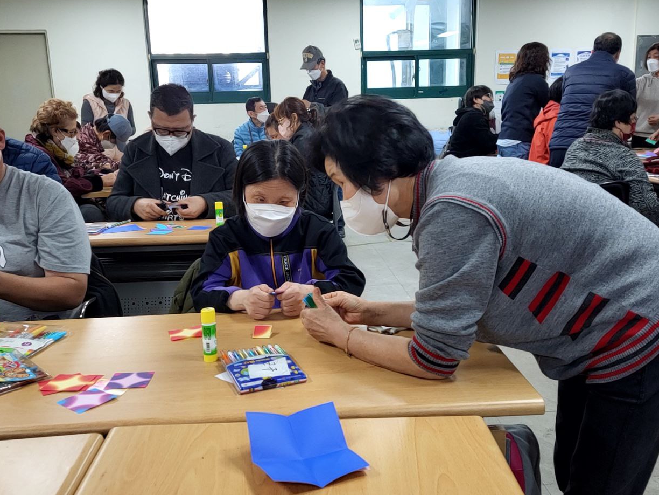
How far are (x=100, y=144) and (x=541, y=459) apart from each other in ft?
14.3

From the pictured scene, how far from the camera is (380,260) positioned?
484 centimetres

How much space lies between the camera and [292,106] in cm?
448

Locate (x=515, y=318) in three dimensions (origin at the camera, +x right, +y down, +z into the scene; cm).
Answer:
(37, 14, 111)

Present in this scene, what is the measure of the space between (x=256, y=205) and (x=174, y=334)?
0.54 m

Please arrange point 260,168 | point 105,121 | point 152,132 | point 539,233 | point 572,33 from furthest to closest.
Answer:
1. point 572,33
2. point 105,121
3. point 152,132
4. point 260,168
5. point 539,233

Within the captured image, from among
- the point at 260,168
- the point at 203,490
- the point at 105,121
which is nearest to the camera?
the point at 203,490

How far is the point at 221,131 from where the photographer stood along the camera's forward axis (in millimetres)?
8820

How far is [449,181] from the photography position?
3.48 ft

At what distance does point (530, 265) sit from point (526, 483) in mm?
560

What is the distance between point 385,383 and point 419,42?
8.44 m

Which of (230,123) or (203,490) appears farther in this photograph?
(230,123)

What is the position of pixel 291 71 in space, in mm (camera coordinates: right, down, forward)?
(-581, -2694, 8584)

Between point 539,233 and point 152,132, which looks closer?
point 539,233

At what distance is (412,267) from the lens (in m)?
4.62

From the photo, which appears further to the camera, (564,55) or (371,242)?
(564,55)

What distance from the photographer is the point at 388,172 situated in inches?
44.2

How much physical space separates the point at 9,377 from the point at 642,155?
4.45 meters

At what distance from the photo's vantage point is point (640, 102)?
17.9 ft

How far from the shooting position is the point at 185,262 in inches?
106

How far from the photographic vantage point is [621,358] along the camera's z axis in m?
1.11

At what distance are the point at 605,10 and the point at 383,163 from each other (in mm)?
9371

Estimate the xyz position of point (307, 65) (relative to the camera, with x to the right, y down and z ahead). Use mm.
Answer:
(-226, -1883, 5805)
